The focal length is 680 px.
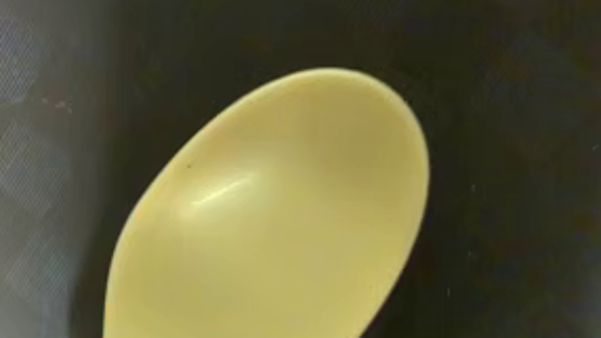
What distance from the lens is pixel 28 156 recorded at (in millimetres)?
100

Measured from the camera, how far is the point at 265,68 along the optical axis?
3.68 inches

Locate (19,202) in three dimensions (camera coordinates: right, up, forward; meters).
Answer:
(-0.043, -0.005, 0.101)

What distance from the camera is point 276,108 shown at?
0.091 meters

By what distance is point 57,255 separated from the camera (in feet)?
0.332

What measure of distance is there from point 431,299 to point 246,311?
0.025 metres

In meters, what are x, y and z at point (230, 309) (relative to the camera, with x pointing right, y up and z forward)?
(-0.010, -0.020, 0.097)

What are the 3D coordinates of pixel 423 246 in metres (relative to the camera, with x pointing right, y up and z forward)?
(0.016, -0.010, 0.094)

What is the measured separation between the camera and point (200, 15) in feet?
0.307

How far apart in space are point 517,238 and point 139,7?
59 millimetres

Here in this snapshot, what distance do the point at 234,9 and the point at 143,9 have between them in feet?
0.042

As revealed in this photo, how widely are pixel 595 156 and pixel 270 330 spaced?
0.047 meters

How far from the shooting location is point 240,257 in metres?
0.095

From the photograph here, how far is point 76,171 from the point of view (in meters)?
0.099

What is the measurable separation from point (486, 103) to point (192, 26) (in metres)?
0.040

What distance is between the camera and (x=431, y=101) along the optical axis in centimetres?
9.1

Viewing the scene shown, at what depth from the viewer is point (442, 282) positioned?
3.71 inches

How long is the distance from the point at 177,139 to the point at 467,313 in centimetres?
4.6
